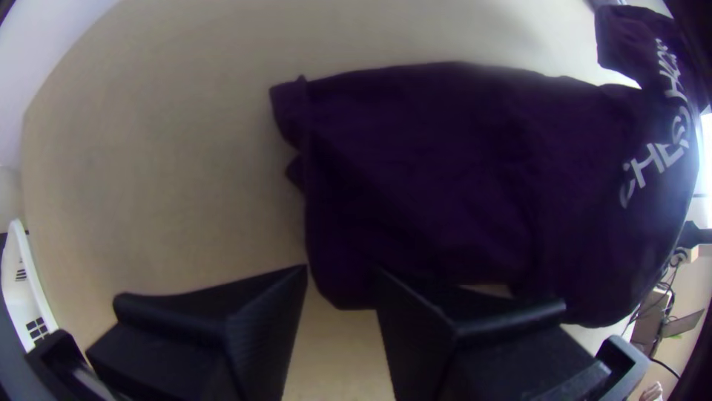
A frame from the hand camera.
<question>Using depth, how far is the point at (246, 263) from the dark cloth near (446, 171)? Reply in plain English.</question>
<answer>About 131 mm, straight-line.</answer>
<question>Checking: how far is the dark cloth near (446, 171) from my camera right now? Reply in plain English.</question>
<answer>139 mm or so.</answer>
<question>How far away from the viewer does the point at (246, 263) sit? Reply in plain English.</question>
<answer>Looks like 146 mm.</answer>
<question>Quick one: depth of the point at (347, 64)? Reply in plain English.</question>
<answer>148 mm, roughly.</answer>
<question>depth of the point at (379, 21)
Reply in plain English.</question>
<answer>The point at (379, 21) sits about 149 mm away.</answer>
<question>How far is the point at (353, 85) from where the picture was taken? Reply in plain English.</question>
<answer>About 136 mm.</answer>
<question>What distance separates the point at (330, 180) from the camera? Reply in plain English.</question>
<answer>Approximately 129 mm.</answer>
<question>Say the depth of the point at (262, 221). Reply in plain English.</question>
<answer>About 147 mm.</answer>
